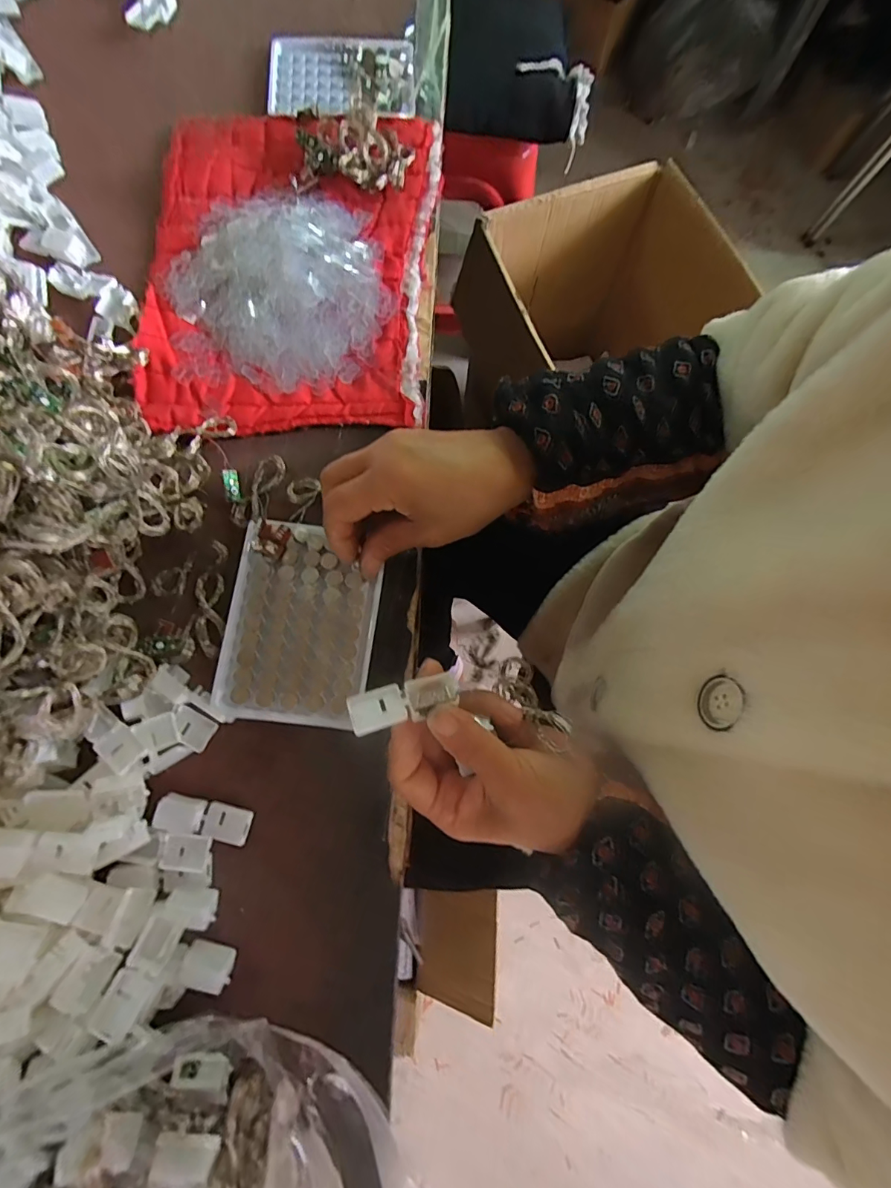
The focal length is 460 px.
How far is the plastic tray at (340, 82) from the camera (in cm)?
42.5
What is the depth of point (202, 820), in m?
0.28
